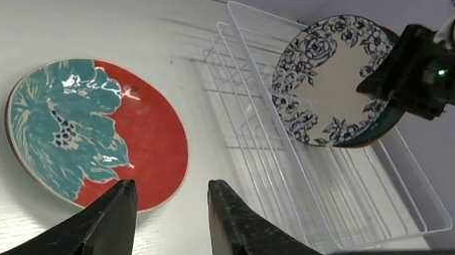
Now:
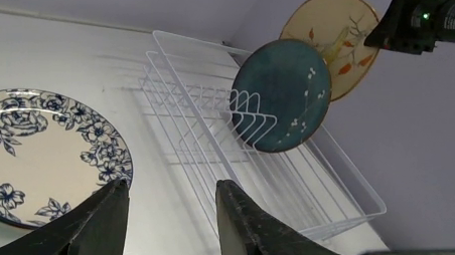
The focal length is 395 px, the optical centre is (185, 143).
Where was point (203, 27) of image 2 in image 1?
[281, 1]
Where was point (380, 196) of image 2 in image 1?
[446, 213]
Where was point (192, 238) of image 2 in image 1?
hidden
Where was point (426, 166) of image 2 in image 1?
out of view
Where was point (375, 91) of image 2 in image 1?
out of view
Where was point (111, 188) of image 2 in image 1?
on the gripper
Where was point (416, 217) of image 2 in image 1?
out of view
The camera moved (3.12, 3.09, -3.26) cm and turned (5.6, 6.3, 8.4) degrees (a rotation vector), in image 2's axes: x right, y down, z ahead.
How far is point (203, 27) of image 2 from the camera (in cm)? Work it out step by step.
In image 1: (281, 1)
Lens distortion: small
Without the rotation = (281, 1) rotated by (-5.6, -6.3, -8.4) degrees = (216, 37)
Disparity in x = 216 − 203 = 13 px
Pixels from centre = 216 − 185 = 31 px
Depth = (focal length × move right − pixels from centre × move ahead) / disparity = (395 × 3.12 − 31 × (-3.26)) / 13 = (1232.4 − (-101.06)) / 13 = 1333.46 / 13 = 102.6 cm
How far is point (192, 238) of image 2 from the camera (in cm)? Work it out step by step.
In image 1: hidden, so can't triangulate
Depth ≈ 54.1 cm
